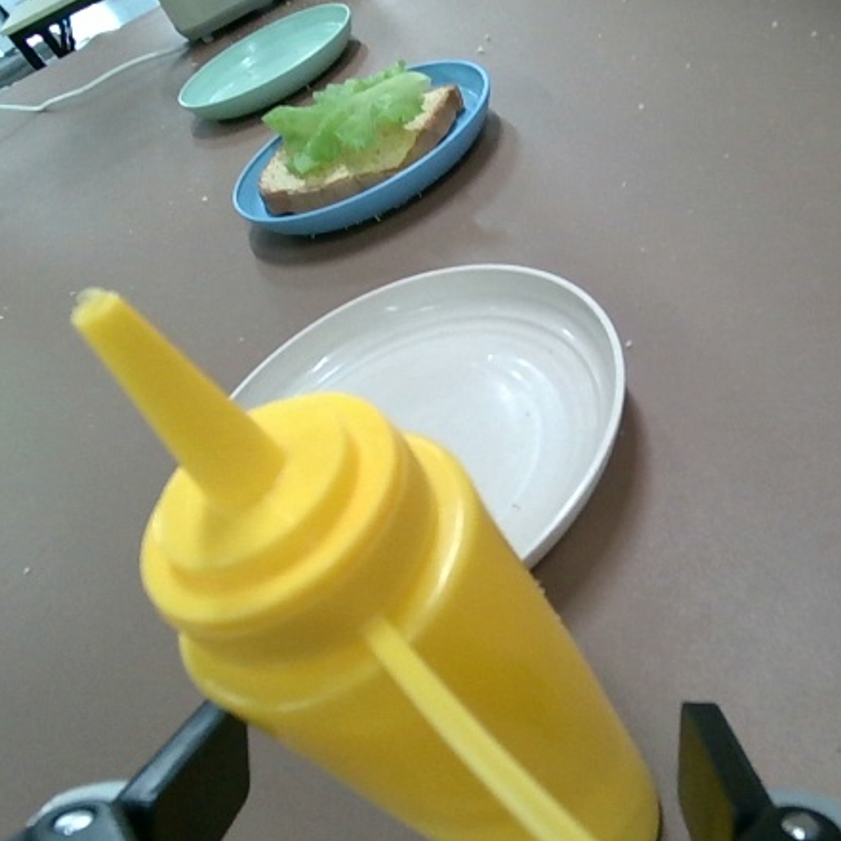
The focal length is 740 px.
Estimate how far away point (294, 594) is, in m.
0.081
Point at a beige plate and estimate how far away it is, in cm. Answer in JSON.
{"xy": [458, 389], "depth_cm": 32.9}
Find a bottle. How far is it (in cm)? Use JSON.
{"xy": [412, 639], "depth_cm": 8.9}
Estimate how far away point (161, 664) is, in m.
0.291
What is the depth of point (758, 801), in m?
0.114
